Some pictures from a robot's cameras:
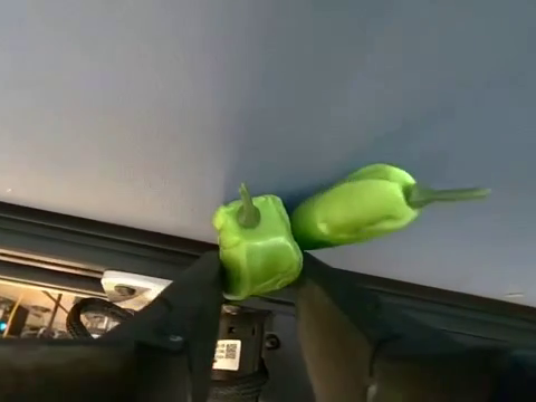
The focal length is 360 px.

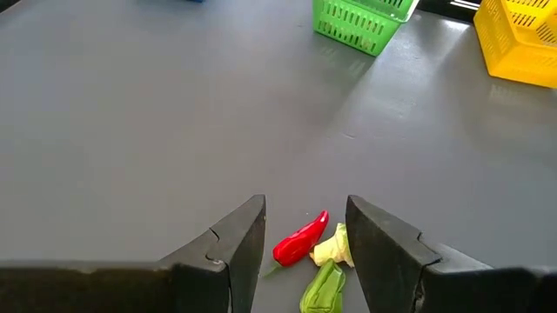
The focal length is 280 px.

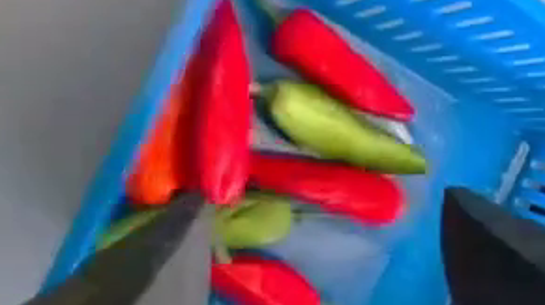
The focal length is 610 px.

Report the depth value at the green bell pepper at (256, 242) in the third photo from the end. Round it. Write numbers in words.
nine centimetres
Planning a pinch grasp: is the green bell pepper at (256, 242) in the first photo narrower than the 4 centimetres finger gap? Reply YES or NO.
YES
